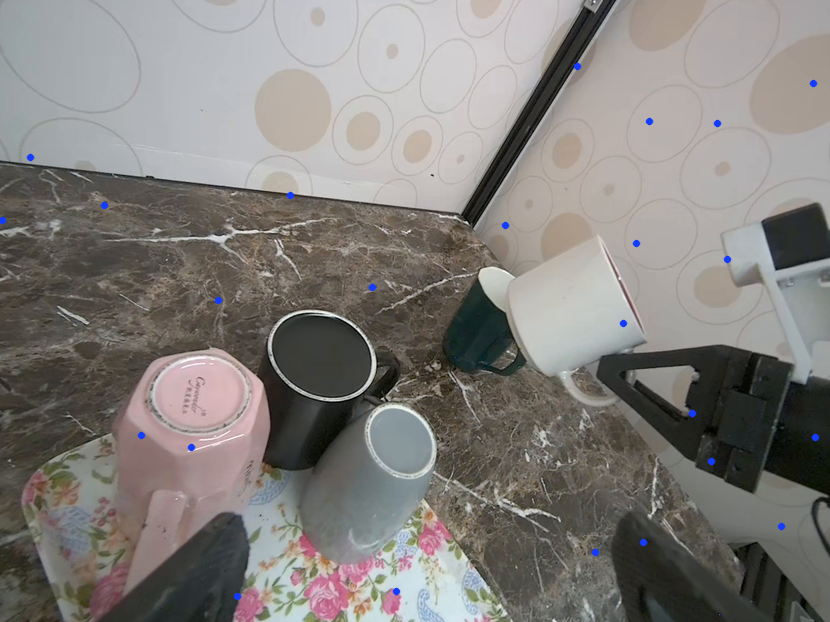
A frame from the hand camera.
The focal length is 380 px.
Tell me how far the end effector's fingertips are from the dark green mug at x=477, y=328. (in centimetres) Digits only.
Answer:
34.4
